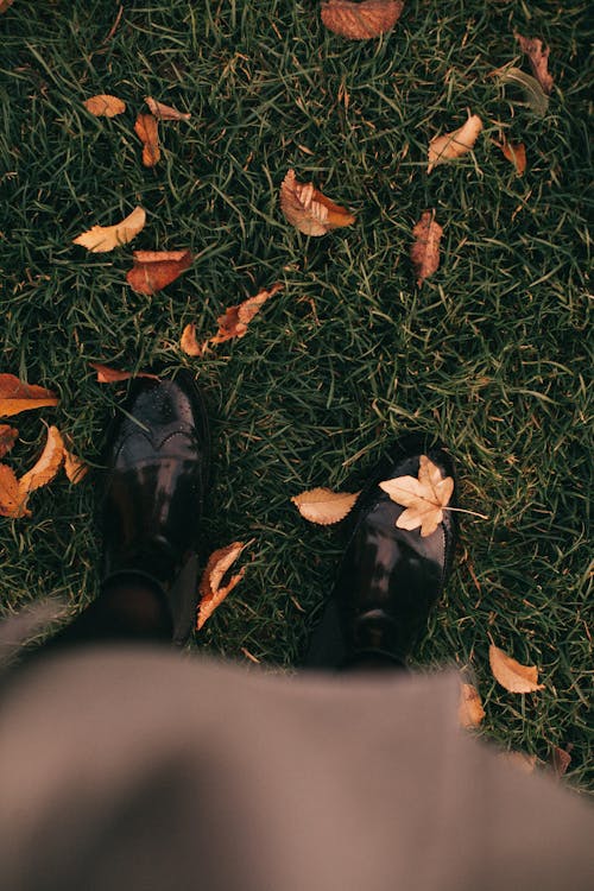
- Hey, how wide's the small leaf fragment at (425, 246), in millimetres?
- about 23 mm
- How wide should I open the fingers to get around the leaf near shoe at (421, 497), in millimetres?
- about 64 mm
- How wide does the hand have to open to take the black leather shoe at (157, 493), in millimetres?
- about 90 mm
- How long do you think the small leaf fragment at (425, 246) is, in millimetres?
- about 67 mm
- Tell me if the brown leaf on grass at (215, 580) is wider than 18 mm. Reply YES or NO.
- YES
